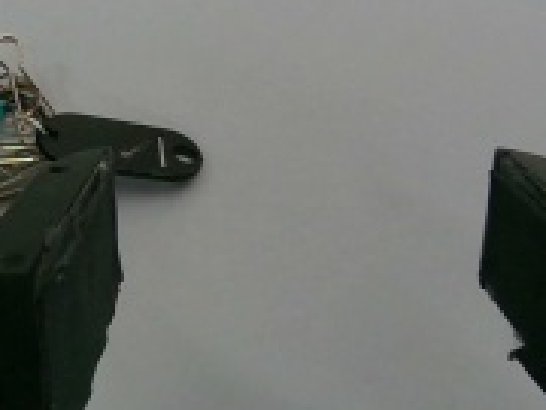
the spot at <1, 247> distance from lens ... 7 cm.
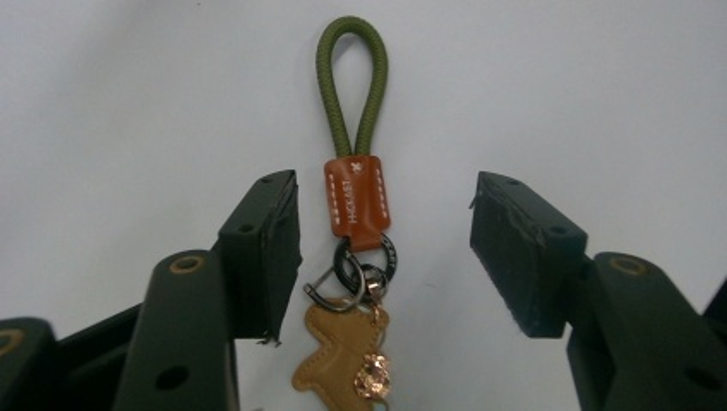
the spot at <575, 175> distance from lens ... 18 cm.
